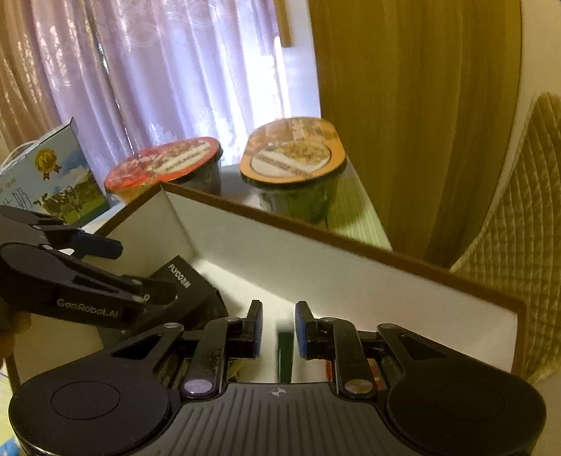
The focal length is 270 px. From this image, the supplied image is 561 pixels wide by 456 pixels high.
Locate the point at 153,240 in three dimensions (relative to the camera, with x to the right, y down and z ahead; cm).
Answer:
(-14.3, 1.3, 28.8)

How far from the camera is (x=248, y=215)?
0.217 metres

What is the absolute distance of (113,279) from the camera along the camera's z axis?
0.134 meters

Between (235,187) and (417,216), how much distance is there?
46.2 cm

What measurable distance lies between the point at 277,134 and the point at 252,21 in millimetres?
931

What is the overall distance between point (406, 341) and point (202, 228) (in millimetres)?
244

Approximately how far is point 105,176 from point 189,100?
0.693 m

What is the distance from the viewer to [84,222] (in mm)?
460

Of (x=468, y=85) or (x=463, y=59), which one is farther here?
(x=468, y=85)

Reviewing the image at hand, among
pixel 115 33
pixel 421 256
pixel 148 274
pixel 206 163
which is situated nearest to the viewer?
pixel 148 274

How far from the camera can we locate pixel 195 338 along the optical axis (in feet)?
0.265

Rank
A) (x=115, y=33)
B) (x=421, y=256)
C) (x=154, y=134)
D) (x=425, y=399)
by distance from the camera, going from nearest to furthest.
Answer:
(x=425, y=399) < (x=421, y=256) < (x=115, y=33) < (x=154, y=134)

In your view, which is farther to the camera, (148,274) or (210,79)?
(210,79)

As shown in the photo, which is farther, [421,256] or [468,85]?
[421,256]

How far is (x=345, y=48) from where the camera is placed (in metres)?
0.388

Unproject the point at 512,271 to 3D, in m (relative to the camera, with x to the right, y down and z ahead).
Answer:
(0.542, 0.092, 0.465)

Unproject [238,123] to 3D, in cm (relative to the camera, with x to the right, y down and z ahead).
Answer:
(-20.0, -50.5, 125.2)

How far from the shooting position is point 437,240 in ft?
2.313

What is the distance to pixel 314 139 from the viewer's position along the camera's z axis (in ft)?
1.170

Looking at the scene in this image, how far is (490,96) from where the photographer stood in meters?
0.427

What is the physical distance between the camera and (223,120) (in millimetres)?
1240

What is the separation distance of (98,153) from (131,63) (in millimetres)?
549

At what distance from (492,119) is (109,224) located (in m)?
0.748
